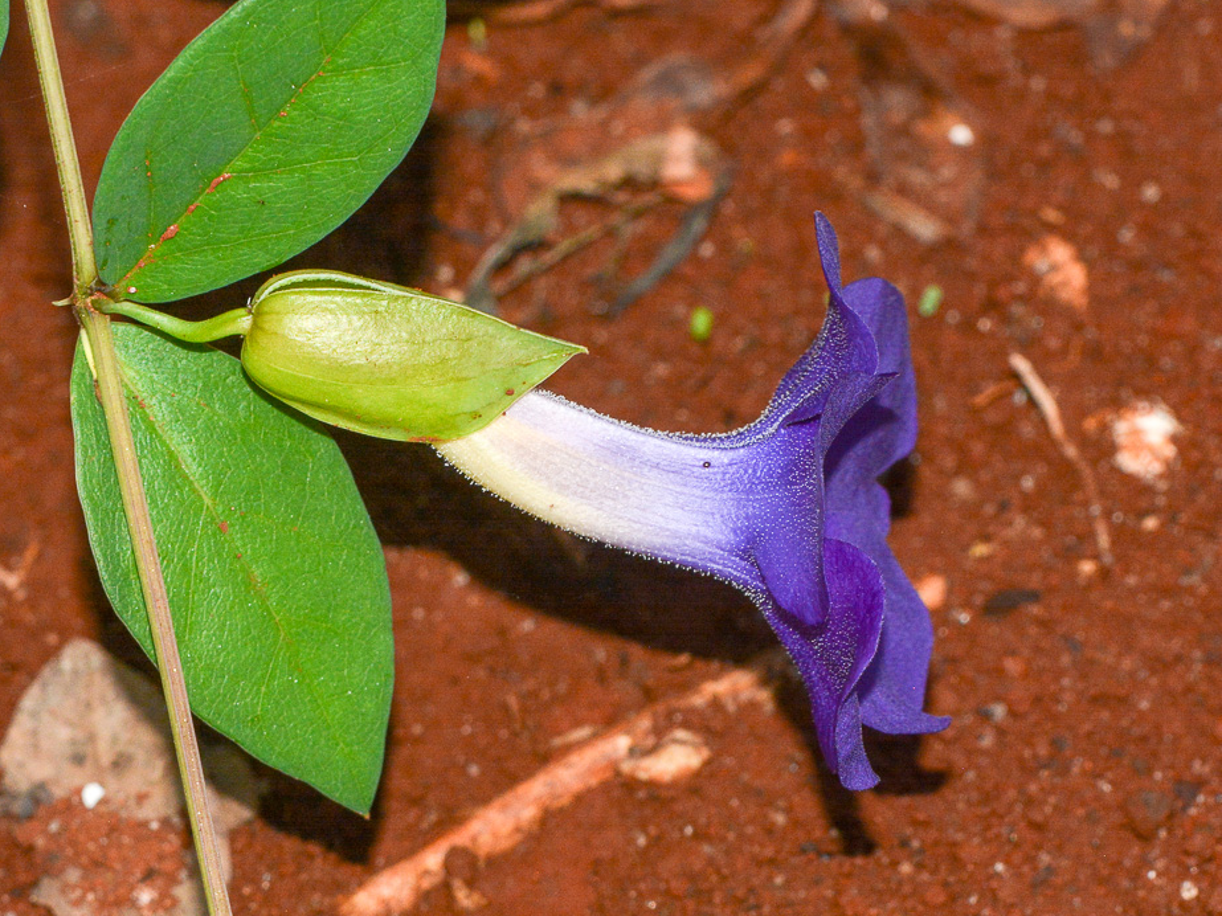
Tell me the distance from the viewpoint to the fallen plant debris at x=609, y=179. In metres, please. Digits only.
0.205
Tell me the distance from the viewpoint to the green leaf at x=246, y=563. In metres, please. Digits only.
0.156
Tell me the distance from the viewpoint to the spot at pixel x=1091, y=477. In metres, please. Digits only.
0.195
Tell me the distance from the viewpoint to the spot at pixel x=468, y=547. In metres, please. Digits only.
0.191
Tell me the distance from the viewpoint to the spot at pixel x=417, y=760. In metres, please. Digits only.
0.184
